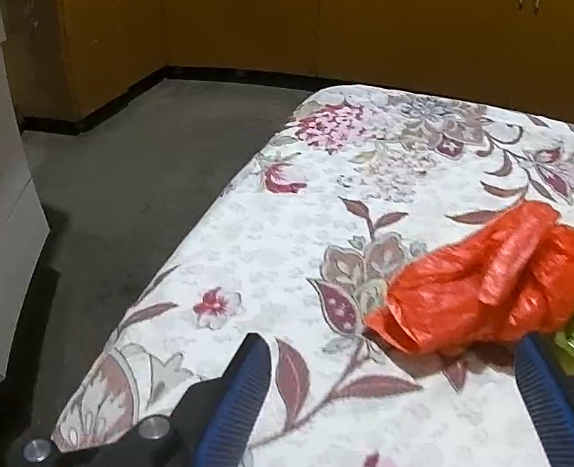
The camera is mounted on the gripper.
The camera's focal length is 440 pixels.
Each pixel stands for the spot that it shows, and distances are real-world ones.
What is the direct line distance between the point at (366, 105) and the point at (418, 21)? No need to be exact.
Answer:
1214 millimeters
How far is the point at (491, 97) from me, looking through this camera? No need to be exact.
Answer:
1446 millimeters
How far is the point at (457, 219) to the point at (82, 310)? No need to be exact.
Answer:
890 millimeters
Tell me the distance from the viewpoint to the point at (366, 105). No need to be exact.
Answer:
414 millimeters
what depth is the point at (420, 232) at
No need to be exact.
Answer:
267 millimeters
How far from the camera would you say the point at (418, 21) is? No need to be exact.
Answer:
1383 millimeters
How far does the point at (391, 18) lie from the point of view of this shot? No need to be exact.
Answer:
1414 millimeters
